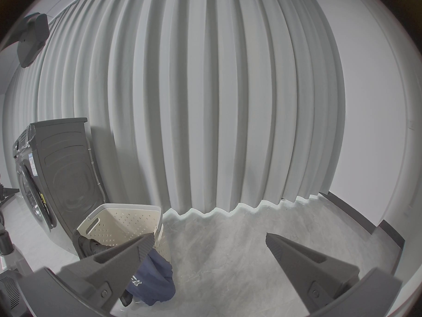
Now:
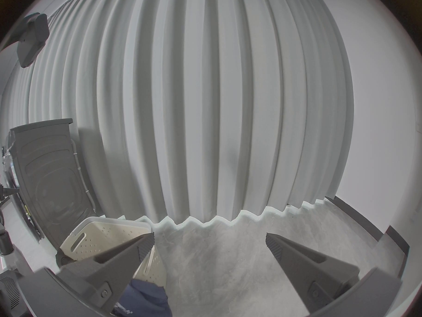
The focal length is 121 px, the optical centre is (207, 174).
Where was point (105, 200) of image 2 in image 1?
[114, 193]
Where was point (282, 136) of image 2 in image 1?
[274, 135]
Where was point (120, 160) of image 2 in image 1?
[130, 156]
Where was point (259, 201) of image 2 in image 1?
[255, 195]
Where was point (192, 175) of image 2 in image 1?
[194, 169]
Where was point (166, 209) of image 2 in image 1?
[170, 201]
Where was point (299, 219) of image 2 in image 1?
[293, 211]
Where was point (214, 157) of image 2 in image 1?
[213, 154]
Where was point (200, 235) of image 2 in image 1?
[201, 224]
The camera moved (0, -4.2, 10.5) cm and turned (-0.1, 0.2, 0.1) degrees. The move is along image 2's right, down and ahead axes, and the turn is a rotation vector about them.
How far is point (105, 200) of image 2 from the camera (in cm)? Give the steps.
In image 1: (114, 193)
Lens distortion: too large to triangulate
Depth by eye ~ 74.4 cm
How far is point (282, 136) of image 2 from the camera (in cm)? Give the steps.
In image 1: (274, 135)
Lens distortion: too large to triangulate
Depth by eye ~ 71.6 cm
